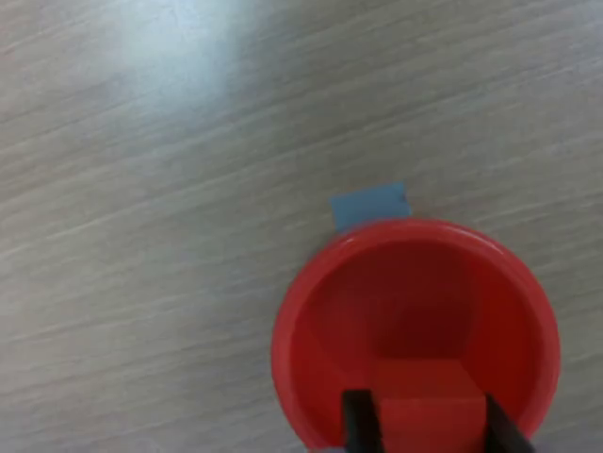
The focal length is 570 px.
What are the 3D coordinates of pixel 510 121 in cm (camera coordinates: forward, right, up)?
(25.2, 9.1, 4.7)

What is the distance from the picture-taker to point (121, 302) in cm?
27.2

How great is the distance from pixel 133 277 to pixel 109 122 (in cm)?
7.2

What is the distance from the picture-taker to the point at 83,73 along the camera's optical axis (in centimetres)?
25.6

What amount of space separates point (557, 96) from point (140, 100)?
181 mm

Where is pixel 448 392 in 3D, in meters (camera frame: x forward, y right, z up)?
(0.142, 0.036, -0.040)

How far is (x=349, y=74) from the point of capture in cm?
25.2

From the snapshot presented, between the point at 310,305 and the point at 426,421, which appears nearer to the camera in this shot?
the point at 426,421

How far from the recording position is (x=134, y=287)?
0.27 metres

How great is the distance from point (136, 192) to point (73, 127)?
0.04 m

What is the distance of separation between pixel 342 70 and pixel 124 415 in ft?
0.63

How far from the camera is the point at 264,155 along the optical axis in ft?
0.85

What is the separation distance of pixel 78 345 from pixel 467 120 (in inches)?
8.16

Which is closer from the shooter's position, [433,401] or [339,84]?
[433,401]

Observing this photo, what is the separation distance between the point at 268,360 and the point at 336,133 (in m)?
0.11

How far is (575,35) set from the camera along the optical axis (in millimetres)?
246

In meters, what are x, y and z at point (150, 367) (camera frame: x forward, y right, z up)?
(0.276, -0.072, -0.066)

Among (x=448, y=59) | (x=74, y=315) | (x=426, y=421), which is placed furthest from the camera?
(x=74, y=315)

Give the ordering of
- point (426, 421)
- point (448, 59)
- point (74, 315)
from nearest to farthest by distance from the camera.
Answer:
point (426, 421) → point (448, 59) → point (74, 315)

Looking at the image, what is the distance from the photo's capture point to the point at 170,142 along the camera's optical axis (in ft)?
0.85

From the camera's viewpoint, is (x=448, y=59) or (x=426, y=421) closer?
(x=426, y=421)

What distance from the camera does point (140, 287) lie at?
27.1cm

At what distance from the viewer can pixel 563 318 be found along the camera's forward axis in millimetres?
265
